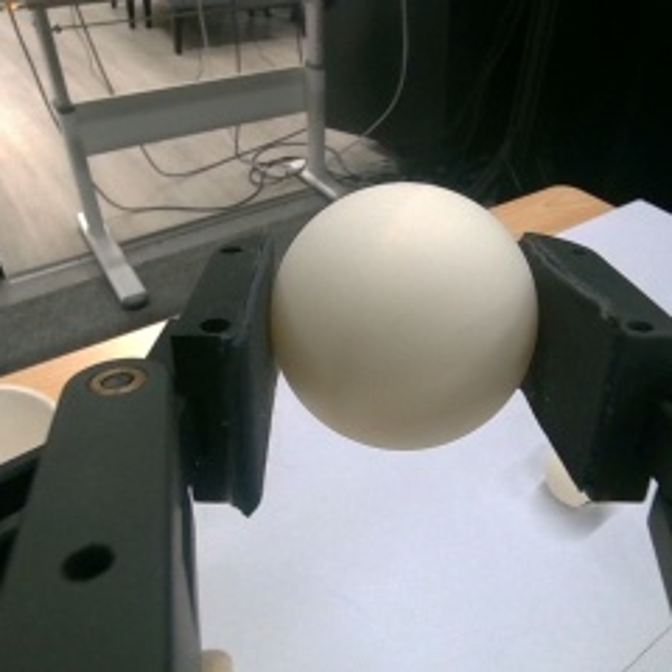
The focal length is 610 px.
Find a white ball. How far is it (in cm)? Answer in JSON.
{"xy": [404, 287], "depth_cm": 9.5}
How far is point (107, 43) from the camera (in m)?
3.47
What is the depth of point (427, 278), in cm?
9.5
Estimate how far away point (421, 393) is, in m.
0.10
